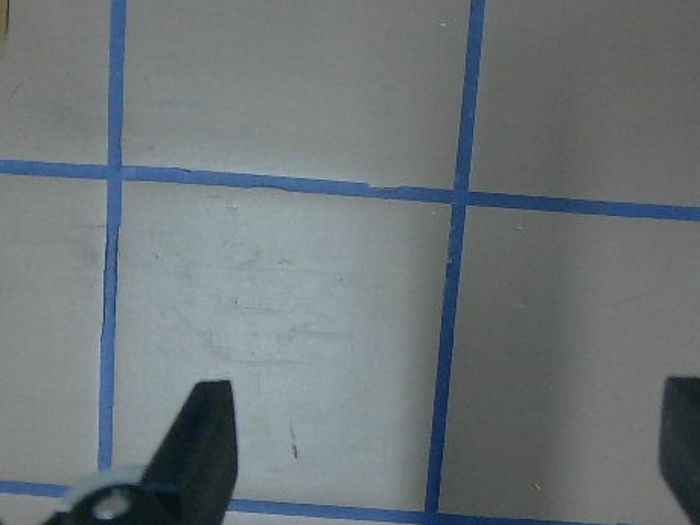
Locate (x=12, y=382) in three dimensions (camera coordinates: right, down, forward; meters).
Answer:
(-0.242, 0.086, 0.533)

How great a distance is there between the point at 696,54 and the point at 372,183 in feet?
0.773

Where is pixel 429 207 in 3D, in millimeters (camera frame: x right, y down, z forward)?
(55, -38, 489)

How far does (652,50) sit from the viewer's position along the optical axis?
0.459 metres

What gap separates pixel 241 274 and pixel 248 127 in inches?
4.06

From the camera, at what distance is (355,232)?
496 mm

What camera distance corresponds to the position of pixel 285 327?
0.513 meters

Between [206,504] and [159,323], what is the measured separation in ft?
1.331

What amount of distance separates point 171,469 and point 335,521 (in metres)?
0.455

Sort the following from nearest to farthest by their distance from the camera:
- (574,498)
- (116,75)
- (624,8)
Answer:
(624,8) < (116,75) < (574,498)

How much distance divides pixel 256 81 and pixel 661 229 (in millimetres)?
297

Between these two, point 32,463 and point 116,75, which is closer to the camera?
point 116,75

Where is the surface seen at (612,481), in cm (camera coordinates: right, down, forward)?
(19.3, 16.1, 52.2)

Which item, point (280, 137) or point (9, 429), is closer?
point (280, 137)

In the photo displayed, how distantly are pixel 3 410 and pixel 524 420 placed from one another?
377mm

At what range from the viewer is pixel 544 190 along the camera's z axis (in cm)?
48.2

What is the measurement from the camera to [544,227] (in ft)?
1.598

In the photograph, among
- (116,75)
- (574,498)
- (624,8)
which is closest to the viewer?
(624,8)

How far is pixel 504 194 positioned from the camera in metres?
0.484

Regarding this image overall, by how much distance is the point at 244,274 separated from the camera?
1.664 ft

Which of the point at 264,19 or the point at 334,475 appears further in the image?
the point at 334,475

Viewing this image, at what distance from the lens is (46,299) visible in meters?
0.519

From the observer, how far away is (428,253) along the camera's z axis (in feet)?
1.627
